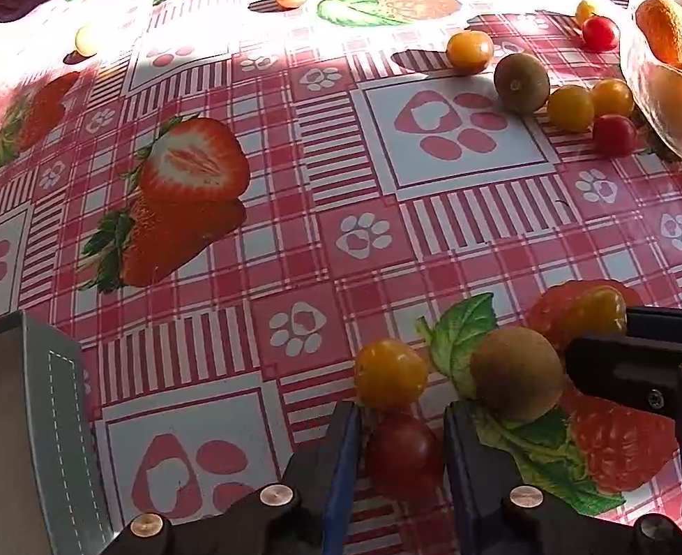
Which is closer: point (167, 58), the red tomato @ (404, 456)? The red tomato @ (404, 456)
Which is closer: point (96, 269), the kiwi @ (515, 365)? The kiwi @ (515, 365)
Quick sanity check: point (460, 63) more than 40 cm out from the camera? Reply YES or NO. NO
